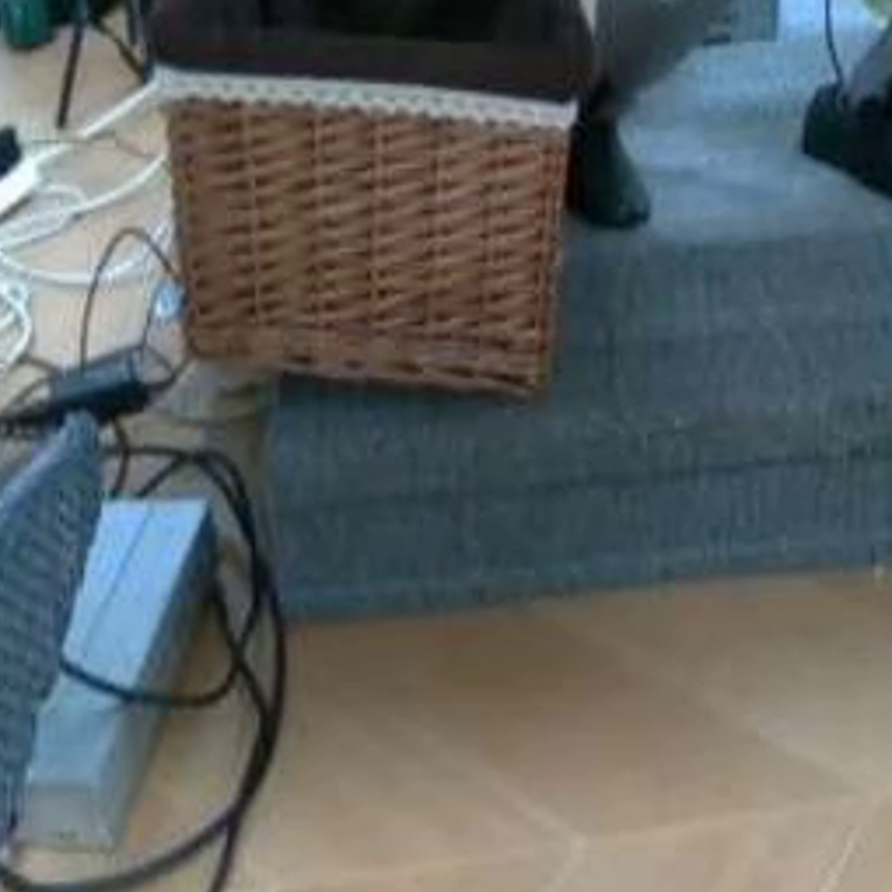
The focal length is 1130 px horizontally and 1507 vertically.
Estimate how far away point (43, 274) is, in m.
1.389
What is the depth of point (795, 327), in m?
0.959
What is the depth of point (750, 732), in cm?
79.7
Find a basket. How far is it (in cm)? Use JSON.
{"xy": [376, 50], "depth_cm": 79.3}
